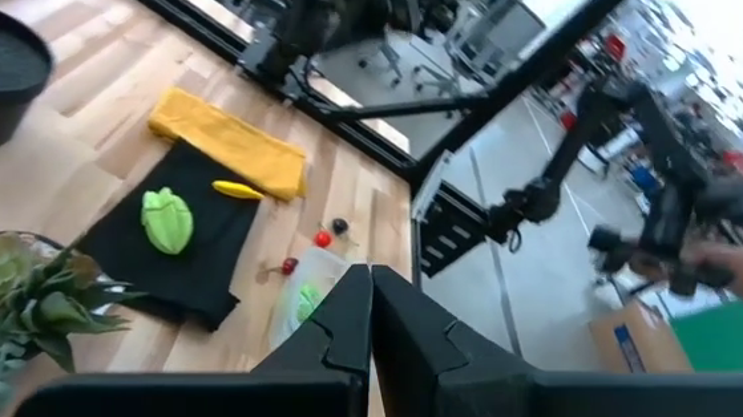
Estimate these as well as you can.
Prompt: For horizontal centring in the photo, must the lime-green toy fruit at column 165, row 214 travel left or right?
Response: right

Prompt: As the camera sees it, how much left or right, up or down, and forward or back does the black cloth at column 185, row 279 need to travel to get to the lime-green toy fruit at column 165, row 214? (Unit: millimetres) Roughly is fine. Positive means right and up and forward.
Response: (-23, +70, +3)

